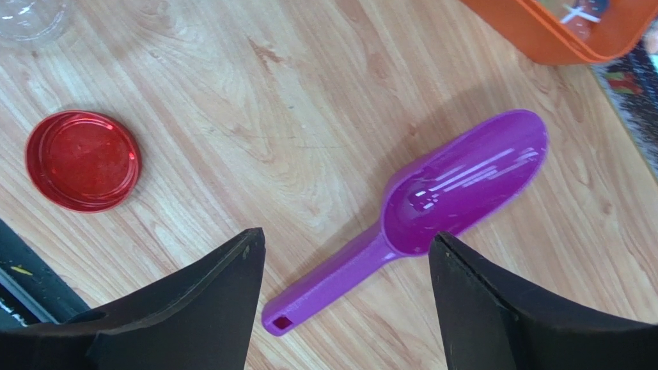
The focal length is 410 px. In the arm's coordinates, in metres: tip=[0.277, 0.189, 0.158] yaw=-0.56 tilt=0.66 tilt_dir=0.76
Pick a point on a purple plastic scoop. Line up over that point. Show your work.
Purple plastic scoop: at (460, 186)
Where the gripper would land: (308, 163)
Offset right in the picture ≈ 0.097 m
Offset up in the picture ≈ -0.014 m
Picture right, in the arm's axes = (cos(yaw), sin(yaw)) = (cos(-0.56), sin(-0.56)) = (0.847, -0.531)
Picture up, in the arm's axes = (-sin(yaw), cos(yaw)) = (0.531, 0.847)
Move = offset right × picture right + offset up × picture up = 0.097 × (0.847, -0.531) + (-0.014) × (0.531, 0.847) = (0.075, -0.063) m
Goal = tip + move = (0.277, 0.189) + (0.075, -0.063) = (0.352, 0.126) m
Distance to move = √(0.075² + (-0.063)²) = 0.098 m
Already lined up (within 0.02 m)? 0.098 ≥ 0.02, so no
